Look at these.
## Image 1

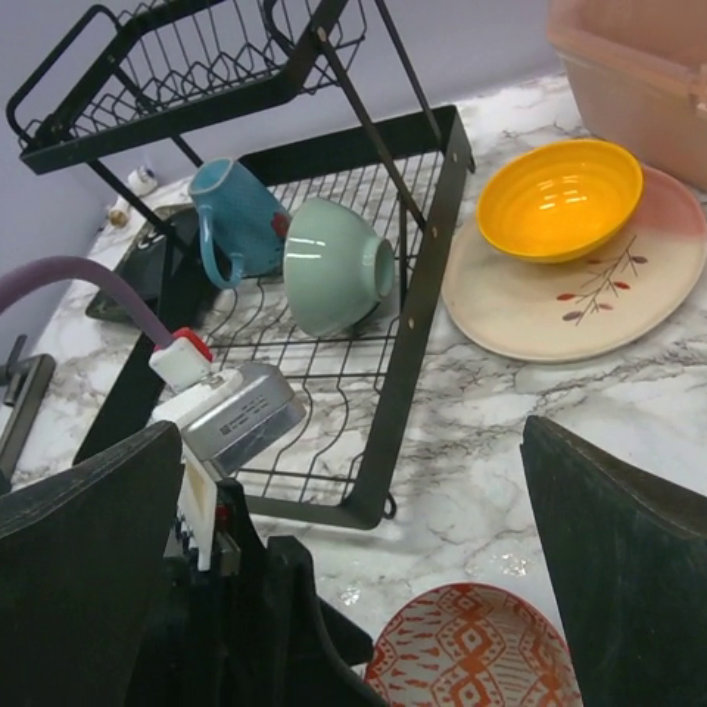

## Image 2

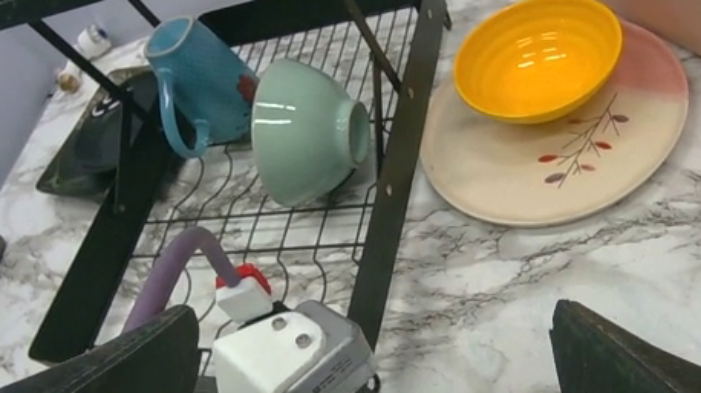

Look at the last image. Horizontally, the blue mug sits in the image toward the left.
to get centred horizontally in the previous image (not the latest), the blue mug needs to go right.
